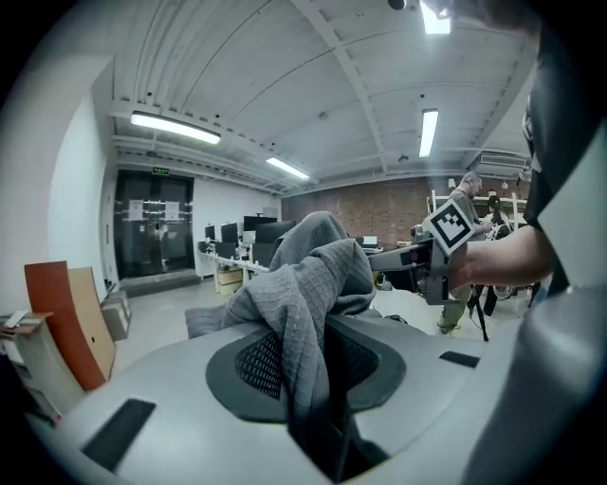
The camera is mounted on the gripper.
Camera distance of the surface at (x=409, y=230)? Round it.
around 3.1 m
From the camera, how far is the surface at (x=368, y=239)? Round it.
around 3.5 m
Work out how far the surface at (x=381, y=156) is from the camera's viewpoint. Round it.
around 2.5 m
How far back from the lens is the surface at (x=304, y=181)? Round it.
around 4.4 m
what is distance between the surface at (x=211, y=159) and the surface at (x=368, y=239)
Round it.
around 4.2 m
